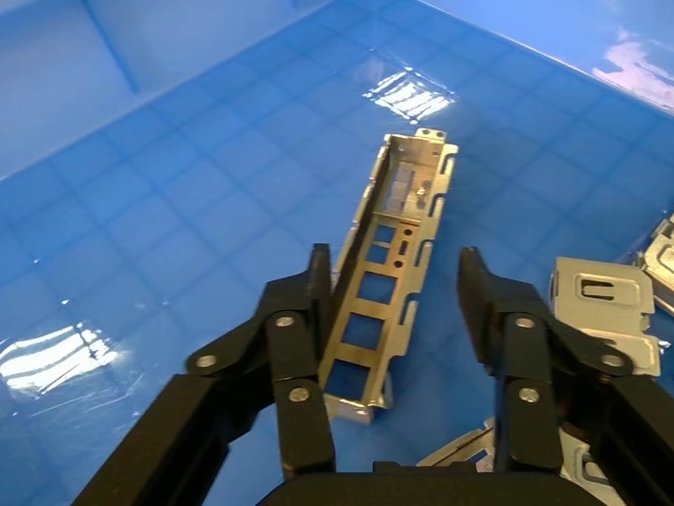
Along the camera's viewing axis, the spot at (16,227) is 292 mm out.
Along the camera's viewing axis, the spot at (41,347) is 247 mm out.
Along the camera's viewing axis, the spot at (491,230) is 259 mm out.
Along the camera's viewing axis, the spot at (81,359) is 240 mm out.
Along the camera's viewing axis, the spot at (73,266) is 272 mm out.
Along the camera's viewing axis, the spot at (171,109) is 337 mm out.
